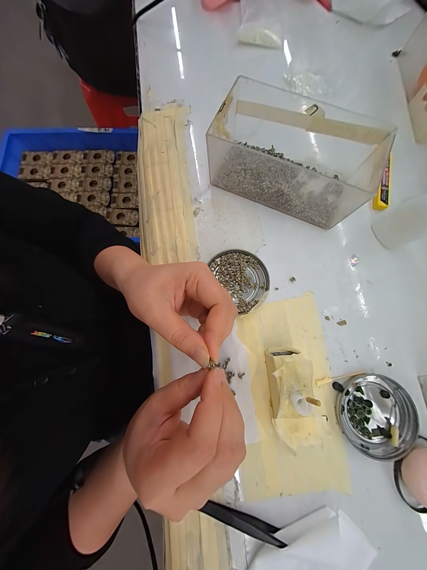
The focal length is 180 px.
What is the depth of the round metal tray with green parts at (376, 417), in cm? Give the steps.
Opposite edges: (375, 374), (375, 460)
Actual span ~ 9.2 cm
Span in pixels = 460 - 374 = 86 px
Distance = focal length * actual span / span in pixels = 180 * 9.2 / 86 = 19.3 cm
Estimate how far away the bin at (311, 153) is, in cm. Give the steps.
Opposite edges: (210, 124), (379, 185)
Actual span ~ 22.2 cm
Span in pixels = sqrt((379 - 210)**2 + (185 - 124)**2) = 180 px
Distance = focal length * actual span / span in pixels = 180 * 22.2 / 180 = 22.2 cm
